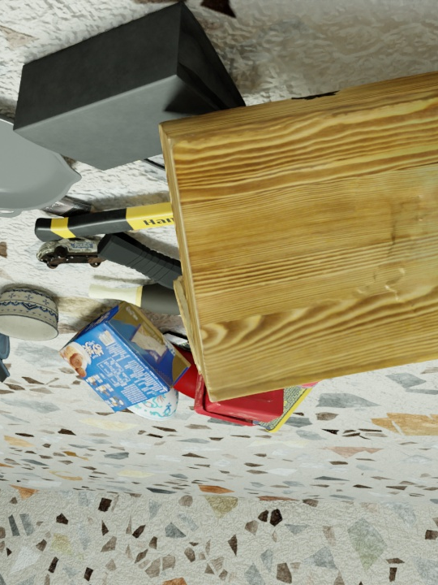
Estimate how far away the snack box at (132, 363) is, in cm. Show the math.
Opposite edges: (90, 323), (158, 396)
Real size ~ 17.0 cm
Size in pixels = sqrt((158 - 90)**2 + (396 - 323)**2) = 100 px
Focal length ~ 740 px
Distance from the camera = focal length * real size / size in pixels = 740 * 17.0 / 100 = 125.8 cm
